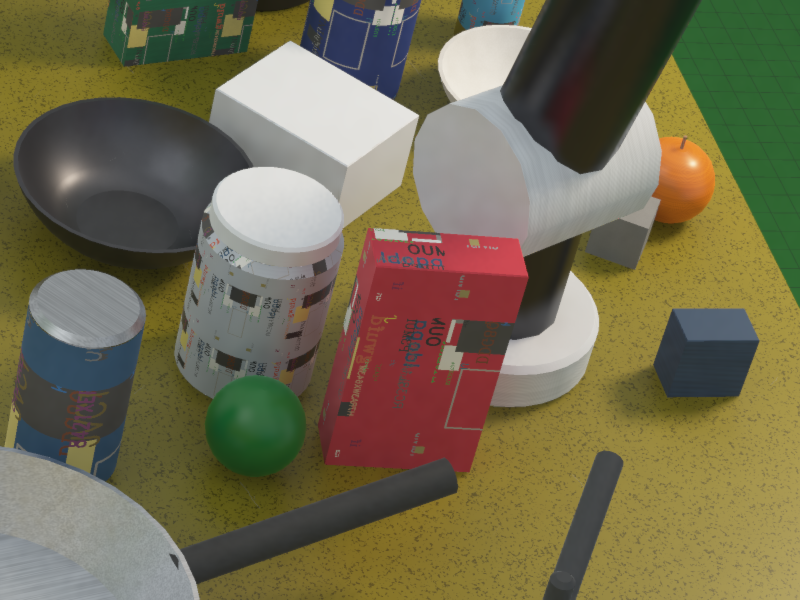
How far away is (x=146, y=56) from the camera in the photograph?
2.09 metres

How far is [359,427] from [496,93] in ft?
0.71

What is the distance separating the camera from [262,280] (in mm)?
1773

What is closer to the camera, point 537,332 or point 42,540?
point 42,540

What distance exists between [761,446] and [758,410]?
0.03m

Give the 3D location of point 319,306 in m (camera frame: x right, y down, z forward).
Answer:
(-0.048, 0.004, 1.808)

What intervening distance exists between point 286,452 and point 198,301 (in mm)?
110

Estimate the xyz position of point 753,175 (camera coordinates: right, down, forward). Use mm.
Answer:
(424, -149, 3633)

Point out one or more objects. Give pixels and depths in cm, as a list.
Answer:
- cube (624, 236): 201.7 cm
- block (706, 352): 191.6 cm

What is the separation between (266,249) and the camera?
1.76 meters

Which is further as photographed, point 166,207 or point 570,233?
point 166,207

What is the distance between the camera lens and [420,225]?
2019 millimetres

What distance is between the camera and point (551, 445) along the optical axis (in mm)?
1877

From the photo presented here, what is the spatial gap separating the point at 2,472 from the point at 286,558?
173 millimetres

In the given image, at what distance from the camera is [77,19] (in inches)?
83.38

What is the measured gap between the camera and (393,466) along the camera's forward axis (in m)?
1.83

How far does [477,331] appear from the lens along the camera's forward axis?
1766mm

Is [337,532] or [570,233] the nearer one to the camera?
[337,532]
